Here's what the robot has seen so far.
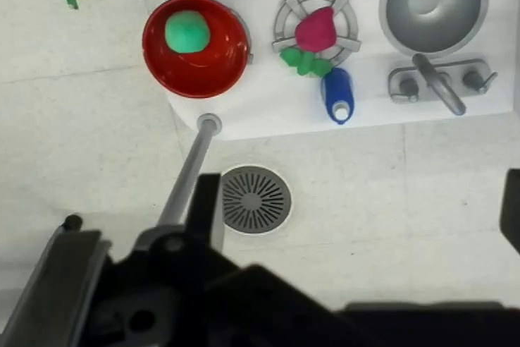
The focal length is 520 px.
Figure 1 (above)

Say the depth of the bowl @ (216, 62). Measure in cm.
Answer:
Maybe 81.3 cm.
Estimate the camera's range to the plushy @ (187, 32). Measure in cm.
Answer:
It's roughly 74.7 cm from the lens.
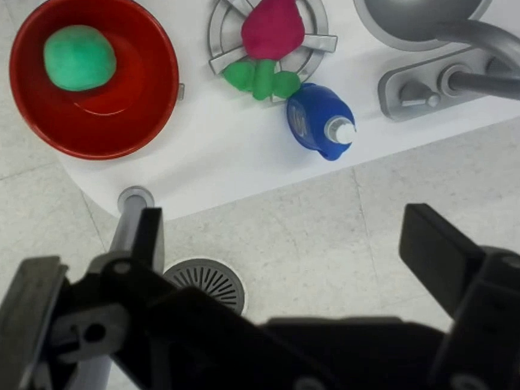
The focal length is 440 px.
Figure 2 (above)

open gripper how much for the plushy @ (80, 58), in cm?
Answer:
Close to 6.5 cm.
